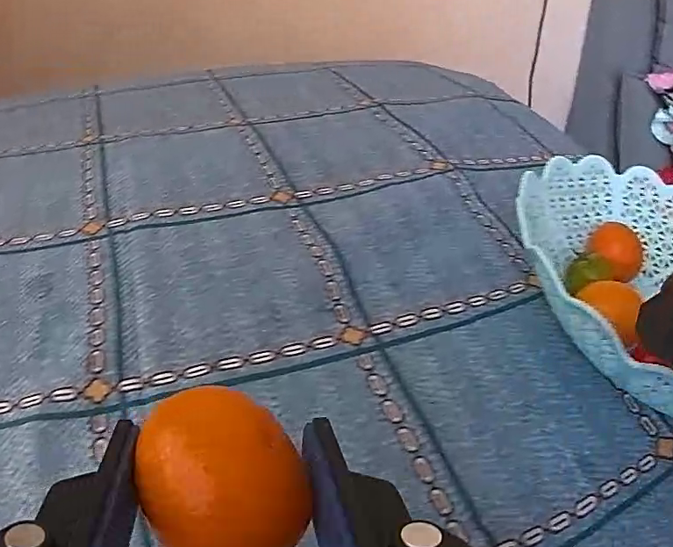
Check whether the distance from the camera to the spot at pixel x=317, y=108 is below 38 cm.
No
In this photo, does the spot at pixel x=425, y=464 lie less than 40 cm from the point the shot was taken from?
Yes
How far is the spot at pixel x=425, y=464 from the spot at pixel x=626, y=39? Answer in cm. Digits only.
162.3
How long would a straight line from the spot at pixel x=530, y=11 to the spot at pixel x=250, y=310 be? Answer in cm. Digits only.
144.0
